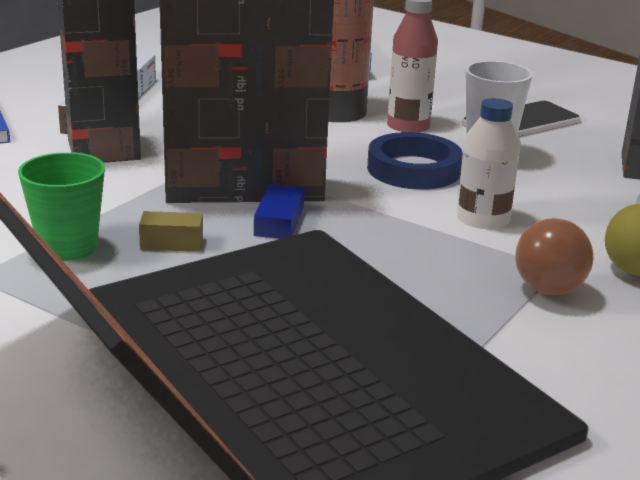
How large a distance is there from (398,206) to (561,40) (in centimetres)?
331.9

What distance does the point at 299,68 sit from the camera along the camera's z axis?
3.322ft

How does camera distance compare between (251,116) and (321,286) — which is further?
(251,116)

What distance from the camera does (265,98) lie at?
3.356 ft

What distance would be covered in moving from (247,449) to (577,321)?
13.10 inches

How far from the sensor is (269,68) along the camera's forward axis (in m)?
1.009

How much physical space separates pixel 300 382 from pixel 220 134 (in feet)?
1.118

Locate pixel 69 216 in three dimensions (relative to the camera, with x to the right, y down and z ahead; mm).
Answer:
(-218, -20, 925)

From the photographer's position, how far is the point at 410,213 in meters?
1.068

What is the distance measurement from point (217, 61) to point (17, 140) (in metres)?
0.316

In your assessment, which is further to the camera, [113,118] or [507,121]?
[113,118]

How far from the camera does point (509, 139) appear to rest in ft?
3.310

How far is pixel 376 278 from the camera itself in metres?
0.921

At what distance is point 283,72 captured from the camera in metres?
1.013

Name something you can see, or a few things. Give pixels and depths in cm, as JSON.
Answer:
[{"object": "laptop", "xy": [313, 366], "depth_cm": 79.6}, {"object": "block", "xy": [171, 231], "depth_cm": 96.6}]

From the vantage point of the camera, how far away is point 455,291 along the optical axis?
0.930 metres

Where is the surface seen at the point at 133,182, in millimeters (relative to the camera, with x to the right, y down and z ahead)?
(-194, -60, 1107)

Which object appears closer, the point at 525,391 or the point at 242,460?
the point at 242,460
